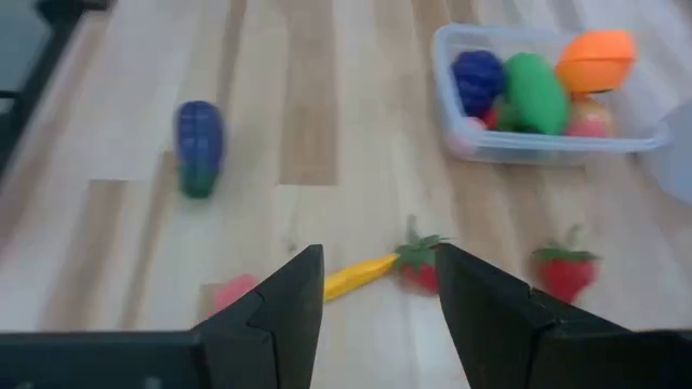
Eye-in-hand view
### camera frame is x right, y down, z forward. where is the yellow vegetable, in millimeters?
15, 48, 229

